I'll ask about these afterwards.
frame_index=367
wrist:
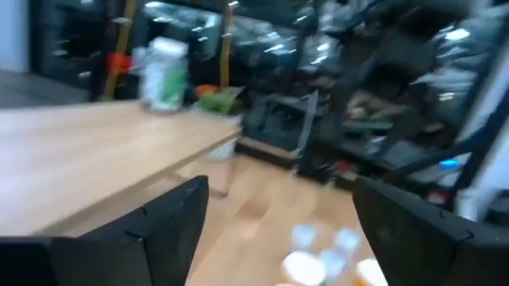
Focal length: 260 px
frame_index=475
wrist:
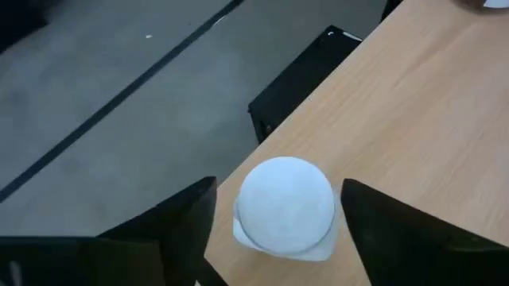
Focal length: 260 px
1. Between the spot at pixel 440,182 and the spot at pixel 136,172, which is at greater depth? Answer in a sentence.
That would be the spot at pixel 136,172.
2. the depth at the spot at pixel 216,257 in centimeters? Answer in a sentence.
Its depth is about 31.9 cm.
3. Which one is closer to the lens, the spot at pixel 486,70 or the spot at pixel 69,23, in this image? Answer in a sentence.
It looks like the spot at pixel 486,70 is nearer.
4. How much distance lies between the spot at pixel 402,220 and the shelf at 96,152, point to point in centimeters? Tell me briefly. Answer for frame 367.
Straight line: 28.0 cm.
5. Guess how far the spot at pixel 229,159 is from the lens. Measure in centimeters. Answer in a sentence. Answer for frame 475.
It's about 111.3 cm away.
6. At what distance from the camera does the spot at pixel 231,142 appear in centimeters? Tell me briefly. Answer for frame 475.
Roughly 115.0 cm from the viewpoint.
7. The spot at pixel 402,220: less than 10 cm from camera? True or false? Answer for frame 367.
true
